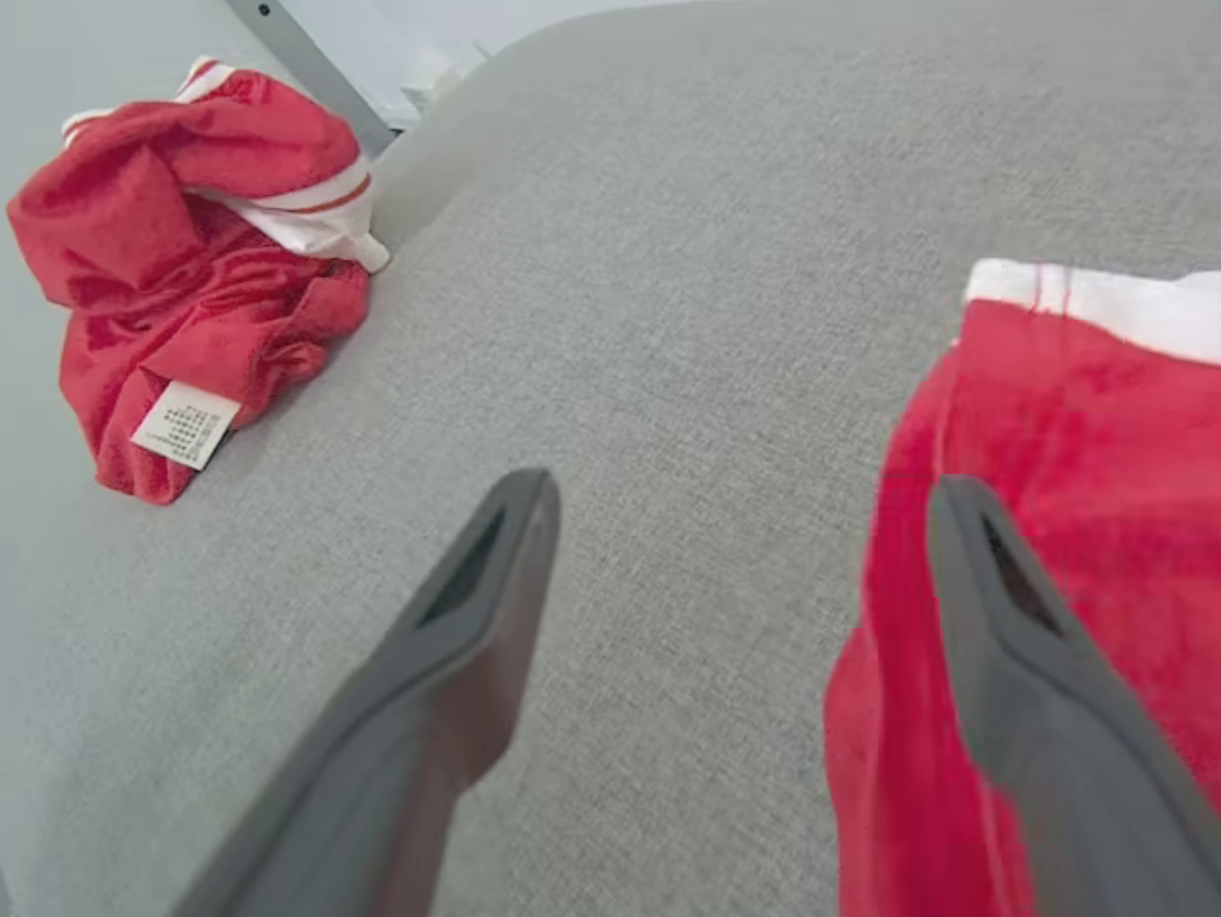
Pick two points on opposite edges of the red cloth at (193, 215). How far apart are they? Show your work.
Actual size ≈ 12.4 cm
Opposite edges: (158, 103), (256, 415)
Size in pixels = √((256 - 158)² + (415 - 103)²) = 327 px
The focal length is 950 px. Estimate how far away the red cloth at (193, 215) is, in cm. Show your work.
Depth = focal length × actual size / size in pixels = 950 × 12.4 / 327 = 36.0 cm
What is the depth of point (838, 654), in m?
0.196
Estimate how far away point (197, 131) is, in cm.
36.5
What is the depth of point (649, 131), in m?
0.385
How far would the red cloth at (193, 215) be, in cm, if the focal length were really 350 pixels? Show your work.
Depth = focal length × actual size / size in pixels = 350 × 12.4 / 327 = 13.3 cm
